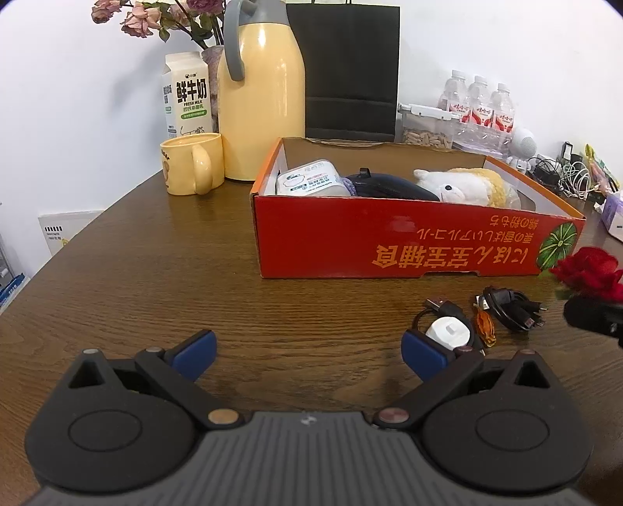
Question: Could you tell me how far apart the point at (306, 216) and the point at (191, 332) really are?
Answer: approximately 11.2 cm

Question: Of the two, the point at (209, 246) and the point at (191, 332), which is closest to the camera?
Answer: the point at (191, 332)

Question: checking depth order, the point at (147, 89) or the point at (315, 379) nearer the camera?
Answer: the point at (315, 379)

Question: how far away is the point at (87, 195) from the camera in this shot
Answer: approximately 72.6 cm

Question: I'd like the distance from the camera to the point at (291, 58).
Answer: approximately 35.6 cm

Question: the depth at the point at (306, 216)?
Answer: approximately 19.7 cm

